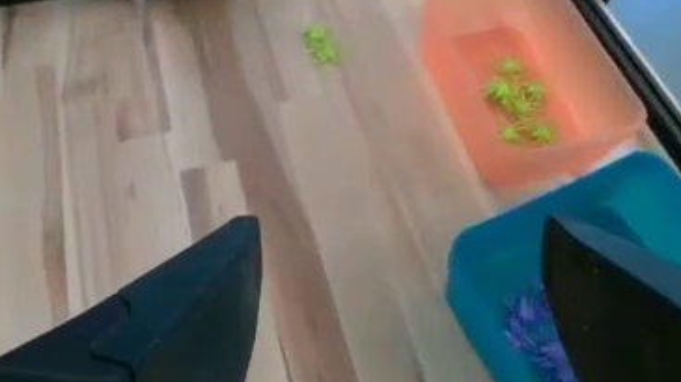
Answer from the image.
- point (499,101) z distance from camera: 534 mm.
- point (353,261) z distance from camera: 454 mm.
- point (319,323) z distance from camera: 429 mm.
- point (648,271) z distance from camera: 81 mm.
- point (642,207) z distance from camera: 462 mm.
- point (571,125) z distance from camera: 528 mm.
